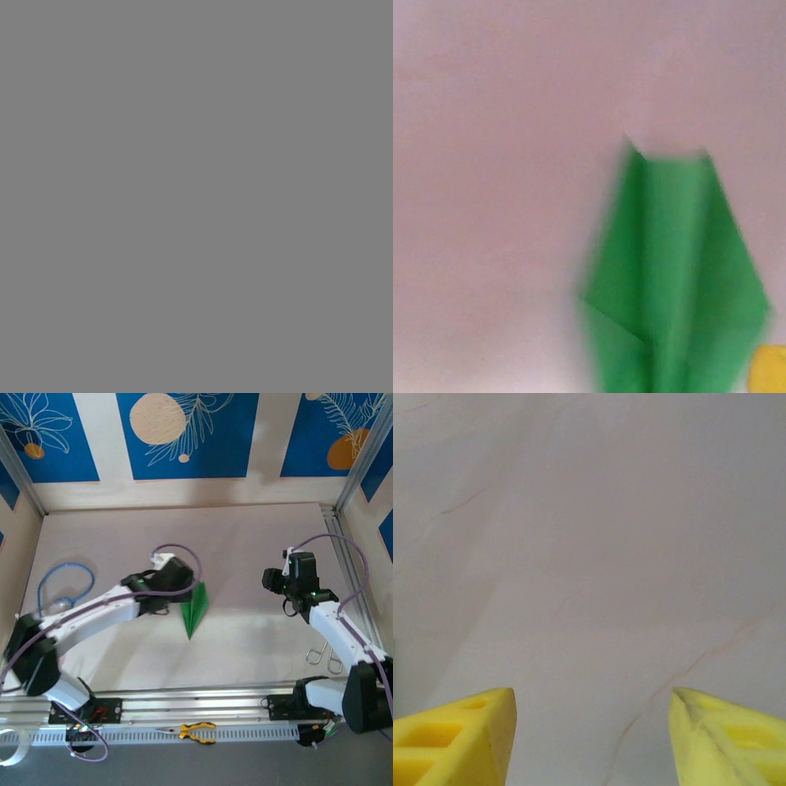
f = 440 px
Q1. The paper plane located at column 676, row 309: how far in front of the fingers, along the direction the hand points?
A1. Looks like 128 mm.

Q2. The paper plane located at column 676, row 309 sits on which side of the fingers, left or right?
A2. Easy: right.

